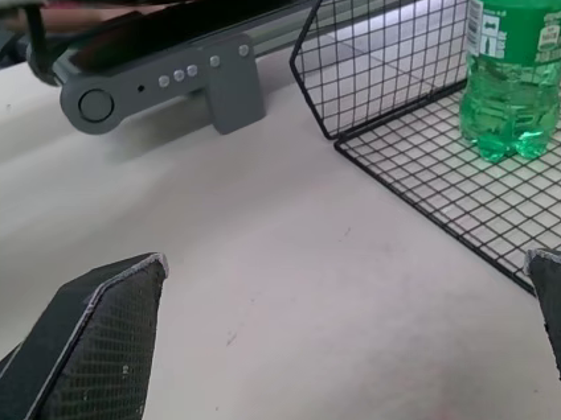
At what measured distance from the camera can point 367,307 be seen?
0.823 feet

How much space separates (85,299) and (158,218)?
0.862 ft

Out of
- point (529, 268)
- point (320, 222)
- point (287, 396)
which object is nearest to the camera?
point (529, 268)

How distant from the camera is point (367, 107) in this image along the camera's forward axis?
0.41 metres

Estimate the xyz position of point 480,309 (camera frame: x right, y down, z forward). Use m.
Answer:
(0.094, 0.047, 0.239)

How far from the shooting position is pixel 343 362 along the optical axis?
0.747 ft

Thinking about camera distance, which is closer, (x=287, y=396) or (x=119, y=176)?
(x=287, y=396)

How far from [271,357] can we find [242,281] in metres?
0.05

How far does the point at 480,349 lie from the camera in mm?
222

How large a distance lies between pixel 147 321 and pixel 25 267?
0.26 m

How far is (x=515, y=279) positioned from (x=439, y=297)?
0.128ft

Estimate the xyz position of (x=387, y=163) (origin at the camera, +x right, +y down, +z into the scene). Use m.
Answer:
(0.071, -0.031, 0.345)

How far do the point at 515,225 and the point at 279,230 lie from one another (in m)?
0.13

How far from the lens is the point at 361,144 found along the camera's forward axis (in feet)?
1.21

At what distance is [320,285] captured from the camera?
10.46 inches

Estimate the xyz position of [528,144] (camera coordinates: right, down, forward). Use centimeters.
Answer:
(15.3, -4.1, 31.8)

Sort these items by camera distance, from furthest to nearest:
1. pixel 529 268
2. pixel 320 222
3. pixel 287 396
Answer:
pixel 320 222
pixel 287 396
pixel 529 268

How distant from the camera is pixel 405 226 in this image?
29.3cm

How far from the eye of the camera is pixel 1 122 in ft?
1.56

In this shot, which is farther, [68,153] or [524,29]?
[68,153]

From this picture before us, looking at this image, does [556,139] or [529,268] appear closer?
[529,268]

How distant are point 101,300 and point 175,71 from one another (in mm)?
307

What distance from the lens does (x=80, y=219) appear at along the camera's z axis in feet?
1.12
